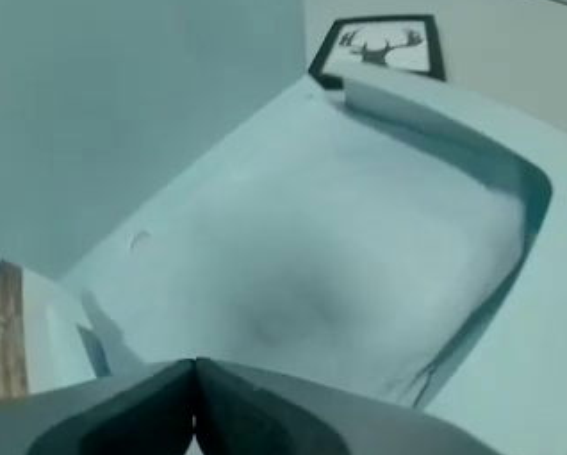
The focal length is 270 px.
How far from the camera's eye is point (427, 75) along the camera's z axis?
10.55 inches

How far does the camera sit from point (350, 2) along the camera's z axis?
0.460 meters

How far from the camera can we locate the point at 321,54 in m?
0.340

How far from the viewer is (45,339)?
200 mm

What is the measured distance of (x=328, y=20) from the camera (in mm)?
430

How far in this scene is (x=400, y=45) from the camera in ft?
1.028

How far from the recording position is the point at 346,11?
0.435 meters
